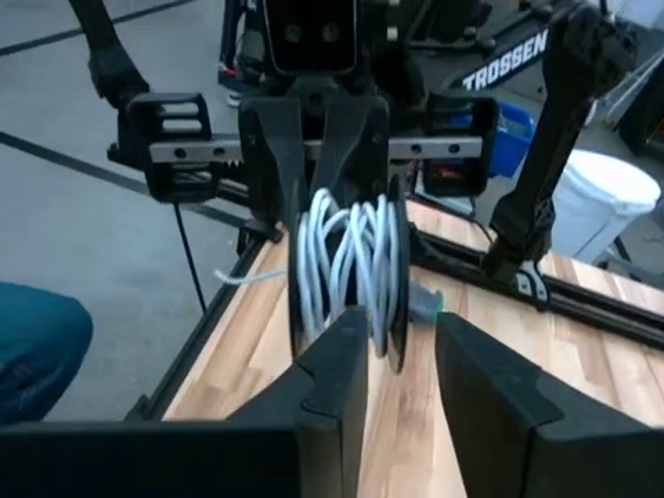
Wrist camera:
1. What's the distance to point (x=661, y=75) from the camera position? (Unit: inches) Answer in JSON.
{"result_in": 144.4}
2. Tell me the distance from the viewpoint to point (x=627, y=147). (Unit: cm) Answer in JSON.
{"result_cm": 386.2}
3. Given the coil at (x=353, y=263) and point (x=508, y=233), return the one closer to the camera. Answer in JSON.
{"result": "coil at (x=353, y=263)"}
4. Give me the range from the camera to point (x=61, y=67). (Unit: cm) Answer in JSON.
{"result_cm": 246.2}
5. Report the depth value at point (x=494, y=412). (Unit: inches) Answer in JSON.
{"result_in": 2.7}
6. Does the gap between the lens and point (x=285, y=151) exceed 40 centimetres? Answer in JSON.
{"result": false}
